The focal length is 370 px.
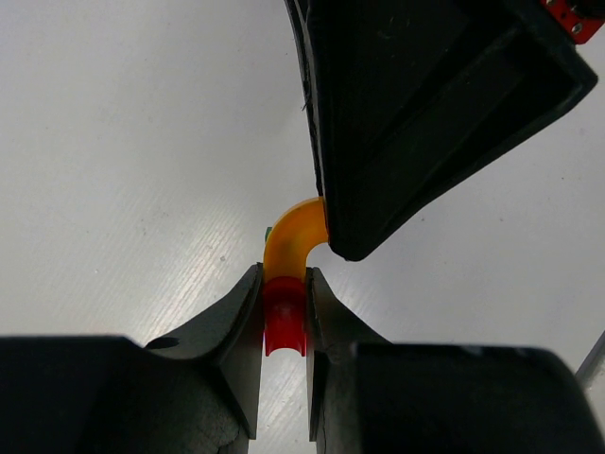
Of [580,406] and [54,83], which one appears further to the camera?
[54,83]

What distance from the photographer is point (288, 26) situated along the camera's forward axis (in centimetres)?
28.8

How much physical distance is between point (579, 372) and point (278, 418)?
1.231ft

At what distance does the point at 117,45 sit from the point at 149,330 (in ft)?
0.749

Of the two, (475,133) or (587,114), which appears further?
(587,114)

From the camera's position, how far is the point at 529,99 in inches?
3.37

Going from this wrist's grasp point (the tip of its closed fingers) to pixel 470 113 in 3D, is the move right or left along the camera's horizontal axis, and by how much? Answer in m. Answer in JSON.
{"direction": "right", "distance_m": 0.048}

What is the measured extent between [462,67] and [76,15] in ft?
1.033

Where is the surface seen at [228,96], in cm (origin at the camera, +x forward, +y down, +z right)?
(29.2, -10.5, -5.8)

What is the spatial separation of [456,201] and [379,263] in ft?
0.268

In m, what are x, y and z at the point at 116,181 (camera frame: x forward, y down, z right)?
(0.294, -0.039, -0.147)

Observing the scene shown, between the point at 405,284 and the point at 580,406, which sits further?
the point at 405,284

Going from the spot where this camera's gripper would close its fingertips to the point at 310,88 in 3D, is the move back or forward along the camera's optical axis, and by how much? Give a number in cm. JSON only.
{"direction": "back", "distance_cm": 5.8}

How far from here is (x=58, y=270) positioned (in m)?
0.298

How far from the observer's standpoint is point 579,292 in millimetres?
319

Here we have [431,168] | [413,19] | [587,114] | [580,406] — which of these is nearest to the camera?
[580,406]

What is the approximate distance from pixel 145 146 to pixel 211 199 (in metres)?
0.067

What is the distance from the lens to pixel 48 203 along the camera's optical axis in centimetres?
29.3

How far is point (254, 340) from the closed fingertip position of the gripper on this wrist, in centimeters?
7.3

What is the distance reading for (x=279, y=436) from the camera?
0.248 feet

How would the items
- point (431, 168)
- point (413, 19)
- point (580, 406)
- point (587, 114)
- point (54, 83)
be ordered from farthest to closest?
point (587, 114), point (54, 83), point (431, 168), point (413, 19), point (580, 406)

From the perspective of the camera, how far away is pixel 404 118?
0.311 ft

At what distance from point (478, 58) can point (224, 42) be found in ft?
0.828

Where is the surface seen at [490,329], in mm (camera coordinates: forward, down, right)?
(318, 87, 164)

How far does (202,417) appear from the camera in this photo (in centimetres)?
4.3

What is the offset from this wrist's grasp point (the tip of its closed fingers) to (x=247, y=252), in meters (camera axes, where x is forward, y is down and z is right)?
(0.154, 0.001, -0.038)

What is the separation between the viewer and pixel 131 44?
285 millimetres
